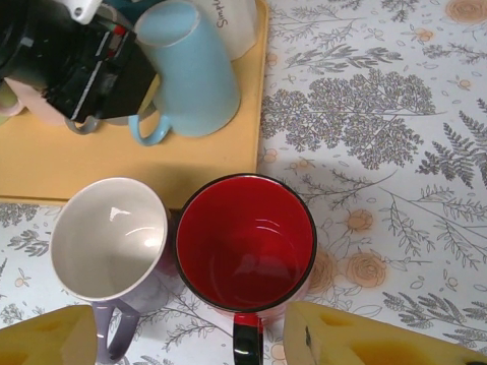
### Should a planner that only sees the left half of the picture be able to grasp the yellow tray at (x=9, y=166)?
yes

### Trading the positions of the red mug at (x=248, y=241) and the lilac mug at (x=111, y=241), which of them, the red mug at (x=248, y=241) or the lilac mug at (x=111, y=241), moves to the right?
the lilac mug

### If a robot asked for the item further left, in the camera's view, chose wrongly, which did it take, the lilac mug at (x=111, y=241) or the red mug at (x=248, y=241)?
the red mug

